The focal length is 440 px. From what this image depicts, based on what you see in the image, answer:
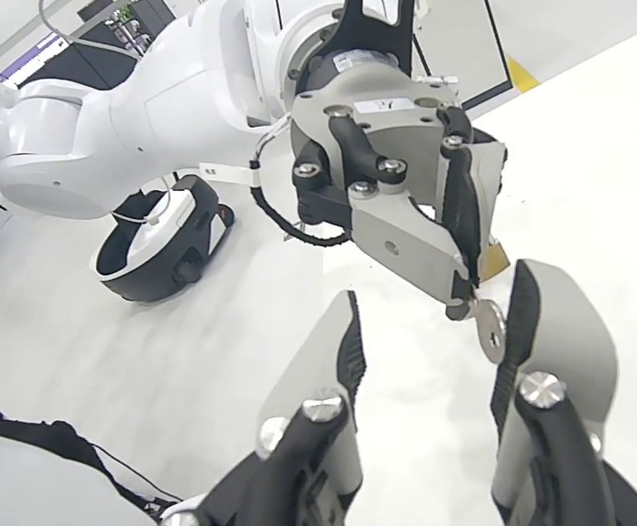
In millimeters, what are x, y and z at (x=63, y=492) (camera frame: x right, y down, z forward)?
(-220, 198, 396)

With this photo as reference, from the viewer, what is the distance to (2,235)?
5.742 meters

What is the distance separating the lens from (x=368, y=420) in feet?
1.175

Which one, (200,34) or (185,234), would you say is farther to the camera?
(185,234)

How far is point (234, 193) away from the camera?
2987mm

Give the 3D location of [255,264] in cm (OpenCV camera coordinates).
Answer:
(-27.3, 0.4, 217.0)

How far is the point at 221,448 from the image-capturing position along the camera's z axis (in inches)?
57.94

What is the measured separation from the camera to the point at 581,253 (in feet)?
1.101

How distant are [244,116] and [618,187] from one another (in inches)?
12.94

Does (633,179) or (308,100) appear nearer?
(308,100)

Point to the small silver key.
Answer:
(489, 327)

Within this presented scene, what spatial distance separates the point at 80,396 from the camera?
2.280m

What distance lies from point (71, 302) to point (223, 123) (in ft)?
11.052

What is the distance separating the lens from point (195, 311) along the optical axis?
220.1 cm

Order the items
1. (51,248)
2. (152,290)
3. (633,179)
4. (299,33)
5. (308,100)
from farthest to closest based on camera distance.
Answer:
(51,248) > (152,290) > (633,179) > (299,33) > (308,100)

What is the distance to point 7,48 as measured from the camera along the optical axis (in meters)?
5.628

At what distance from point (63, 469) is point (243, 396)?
1198 mm

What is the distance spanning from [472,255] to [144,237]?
2.369 metres

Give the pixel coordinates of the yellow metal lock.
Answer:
[496,258]
